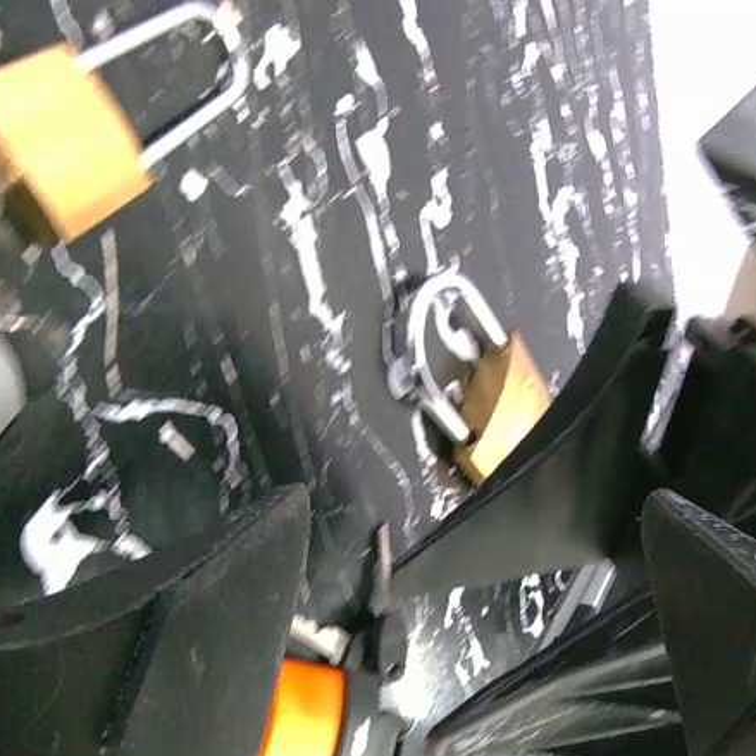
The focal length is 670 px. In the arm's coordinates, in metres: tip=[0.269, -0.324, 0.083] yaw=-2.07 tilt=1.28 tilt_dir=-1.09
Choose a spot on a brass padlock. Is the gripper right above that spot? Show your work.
Brass padlock: pixel (52, 124)
Spot straight below the gripper: (239, 493)
Gap right in the image ≈ -0.063 m
Gap up in the image ≈ 0.072 m
Image right, in the arm's axes = (cos(yaw), sin(yaw)) = (cos(-2.07), sin(-2.07)) = (-0.479, -0.878)
Image up, in the arm's axes = (-sin(yaw), cos(yaw)) = (0.878, -0.479)
Move = gap right * image right + gap up * image up = -0.063 * (-0.479, -0.878) + 0.072 * (0.878, -0.479) = (0.093, 0.021) m
New position = tip + move = (0.269, -0.324) + (0.093, 0.021) = (0.362, -0.303) m
Distance to move = sqrt(0.093^2 + 0.021^2) = 0.095 m
Lined up (within 0.02 m)? 0.095 >= 0.02, so no
